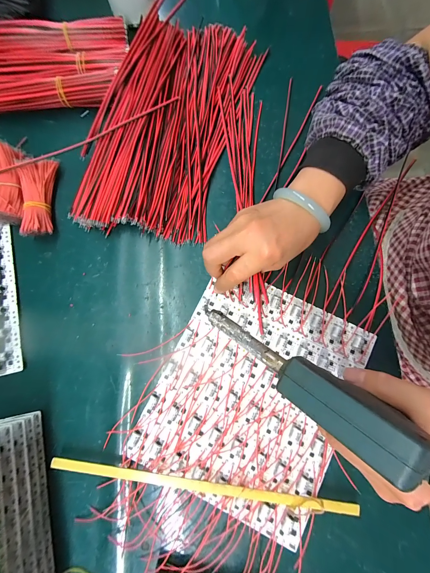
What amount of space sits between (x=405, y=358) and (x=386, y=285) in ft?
0.336

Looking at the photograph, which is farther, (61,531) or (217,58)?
(217,58)

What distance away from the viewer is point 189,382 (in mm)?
275

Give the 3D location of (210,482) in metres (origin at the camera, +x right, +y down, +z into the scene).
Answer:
(-0.005, 0.202, 0.260)

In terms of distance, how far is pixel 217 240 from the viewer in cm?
23.8

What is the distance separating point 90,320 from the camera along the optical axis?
0.977 feet

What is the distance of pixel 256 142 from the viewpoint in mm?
324

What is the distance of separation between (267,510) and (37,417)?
0.878ft

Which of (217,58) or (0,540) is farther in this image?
(217,58)

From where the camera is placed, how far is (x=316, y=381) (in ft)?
0.506

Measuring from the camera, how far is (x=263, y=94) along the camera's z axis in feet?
1.094

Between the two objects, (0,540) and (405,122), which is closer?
(0,540)

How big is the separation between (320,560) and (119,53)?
0.638 m

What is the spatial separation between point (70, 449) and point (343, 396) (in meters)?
0.295

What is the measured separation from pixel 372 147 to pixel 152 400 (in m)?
0.350

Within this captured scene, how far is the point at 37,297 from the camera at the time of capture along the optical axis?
0.996 ft

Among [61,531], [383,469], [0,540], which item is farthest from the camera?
[61,531]

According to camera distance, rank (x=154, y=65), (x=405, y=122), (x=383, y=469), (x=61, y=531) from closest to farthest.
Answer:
(x=383, y=469), (x=405, y=122), (x=61, y=531), (x=154, y=65)

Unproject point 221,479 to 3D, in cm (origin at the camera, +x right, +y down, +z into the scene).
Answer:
(0.8, 20.3, 26.5)

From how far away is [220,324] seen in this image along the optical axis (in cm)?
21.8

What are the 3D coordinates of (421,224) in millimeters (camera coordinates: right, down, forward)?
(262, -79, 303)

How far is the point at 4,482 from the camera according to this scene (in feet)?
0.766

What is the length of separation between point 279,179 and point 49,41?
354mm
